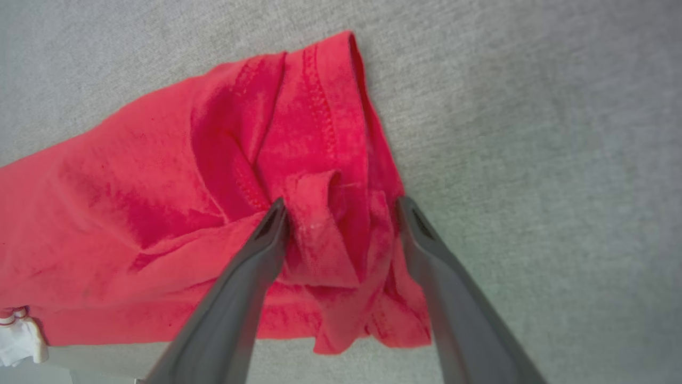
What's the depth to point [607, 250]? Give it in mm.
84 millimeters
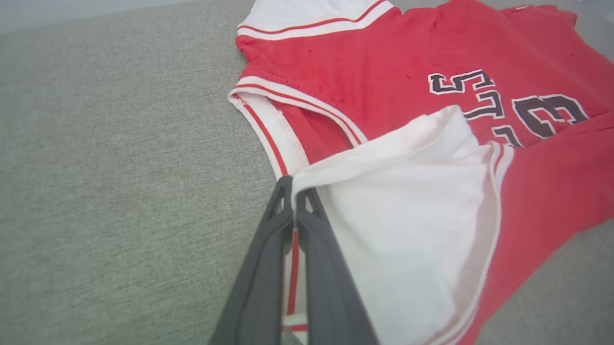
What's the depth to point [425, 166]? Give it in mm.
136 millimeters
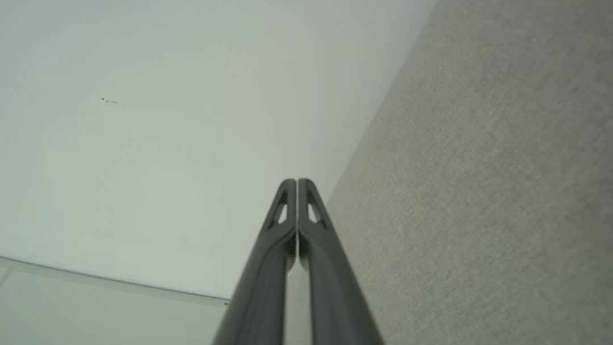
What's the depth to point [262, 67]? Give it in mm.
552 millimeters
